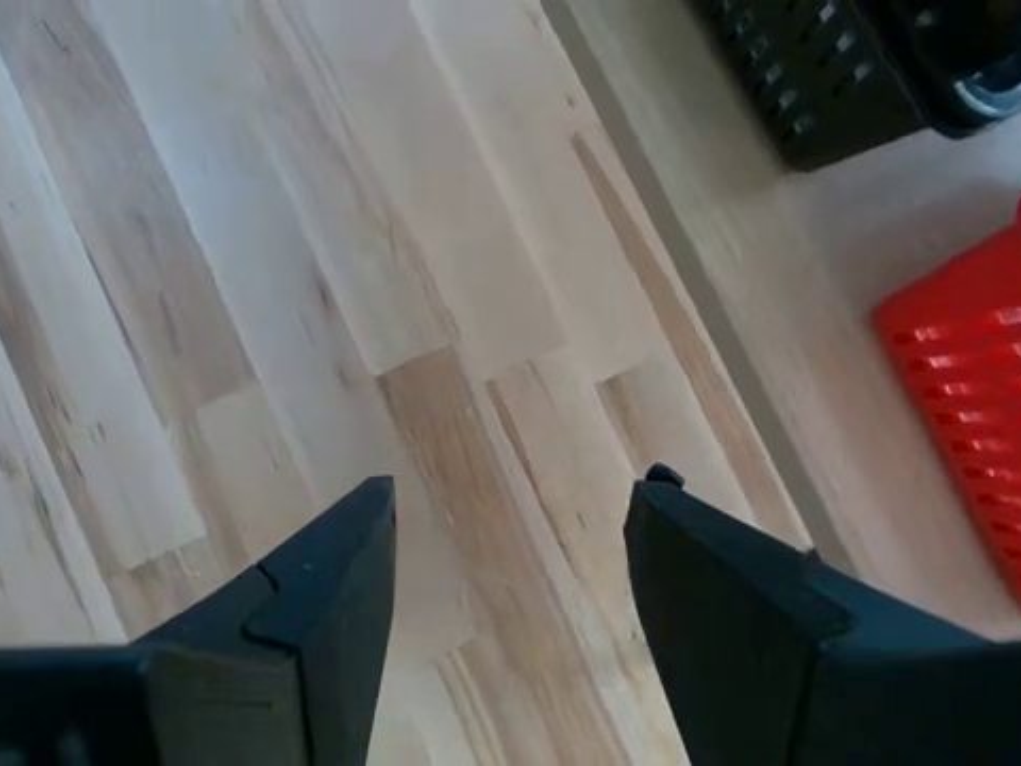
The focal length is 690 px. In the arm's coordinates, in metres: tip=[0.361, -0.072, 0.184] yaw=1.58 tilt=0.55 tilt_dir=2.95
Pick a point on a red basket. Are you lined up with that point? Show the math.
Red basket: pixel (998, 330)
Going straight down, the gripper lands at: (418, 508)
Gap right in the image ≈ 0.102 m
Gap up in the image ≈ 0.034 m
Image right, in the arm's axes = (cos(yaw), sin(yaw)) = (cos(1.58), sin(1.58)) = (-0.009, 1.000)
Image up, in the arm's axes = (-sin(yaw), cos(yaw)) = (-1.000, -0.009)
Move = gap right * image right + gap up * image up = 0.102 * (-0.009, 1.000) + 0.034 * (-1.000, -0.009) = (-0.035, 0.102) m
New position = tip + move = (0.361, -0.072) + (-0.035, 0.102) = (0.326, 0.030) m
Distance to move = sqrt((-0.035)^2 + 0.102^2) = 0.108 m
Lined up (within 0.02 m)? 0.108 >= 0.02, so no
